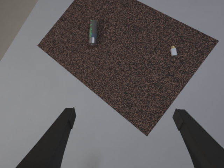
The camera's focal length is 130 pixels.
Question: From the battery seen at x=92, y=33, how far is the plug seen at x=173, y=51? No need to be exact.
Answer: The distance from the battery seen at x=92, y=33 to the plug seen at x=173, y=51 is 21cm.

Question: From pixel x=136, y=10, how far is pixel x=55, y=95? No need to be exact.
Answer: The distance from pixel x=136, y=10 to pixel x=55, y=95 is 32cm.

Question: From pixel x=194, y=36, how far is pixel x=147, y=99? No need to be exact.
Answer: The distance from pixel x=194, y=36 to pixel x=147, y=99 is 19cm.

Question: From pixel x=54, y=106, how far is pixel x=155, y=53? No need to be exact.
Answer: The distance from pixel x=54, y=106 to pixel x=155, y=53 is 30cm.

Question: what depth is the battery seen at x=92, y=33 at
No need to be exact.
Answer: The range from the camera to the battery seen at x=92, y=33 is 36cm.

